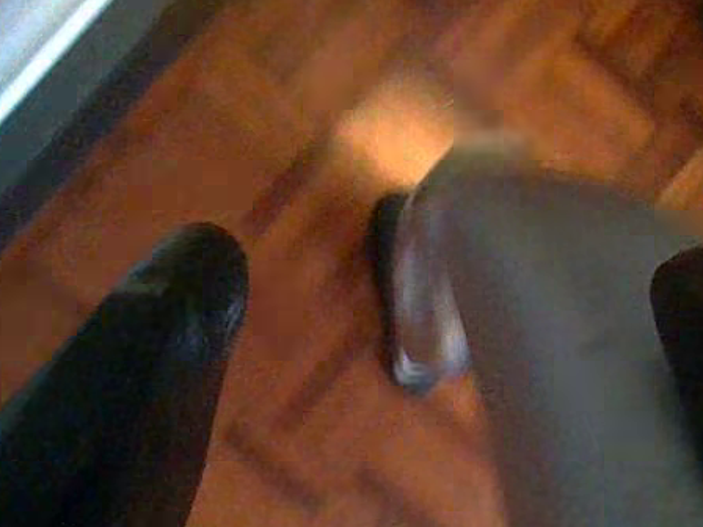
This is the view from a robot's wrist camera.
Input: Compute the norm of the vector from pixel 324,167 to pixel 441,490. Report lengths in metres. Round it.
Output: 0.33
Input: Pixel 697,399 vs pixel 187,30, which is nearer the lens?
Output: pixel 697,399
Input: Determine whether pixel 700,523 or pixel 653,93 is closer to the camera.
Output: pixel 700,523
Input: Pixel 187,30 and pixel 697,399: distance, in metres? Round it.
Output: 0.56
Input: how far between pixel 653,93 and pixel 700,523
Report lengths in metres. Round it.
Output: 0.59
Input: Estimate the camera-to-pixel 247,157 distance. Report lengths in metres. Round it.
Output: 0.59
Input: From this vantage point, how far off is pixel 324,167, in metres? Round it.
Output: 0.60
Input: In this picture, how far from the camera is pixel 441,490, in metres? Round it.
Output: 0.63
